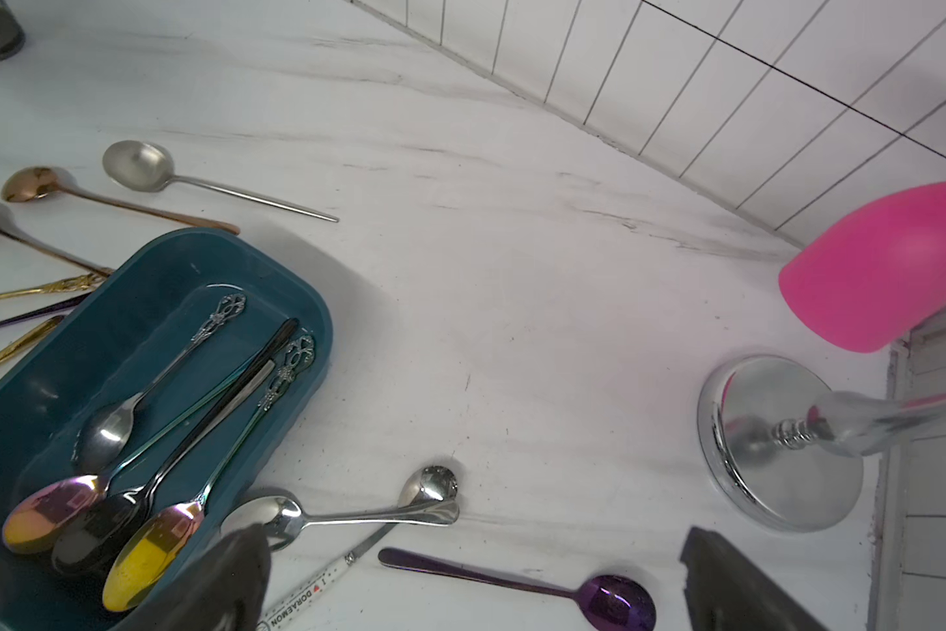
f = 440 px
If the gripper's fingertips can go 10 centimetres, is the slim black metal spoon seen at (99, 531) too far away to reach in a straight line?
Yes.

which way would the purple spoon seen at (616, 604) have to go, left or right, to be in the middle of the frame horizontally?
left

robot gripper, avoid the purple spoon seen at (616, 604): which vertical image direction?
up

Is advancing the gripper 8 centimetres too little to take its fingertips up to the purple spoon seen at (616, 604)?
Yes.

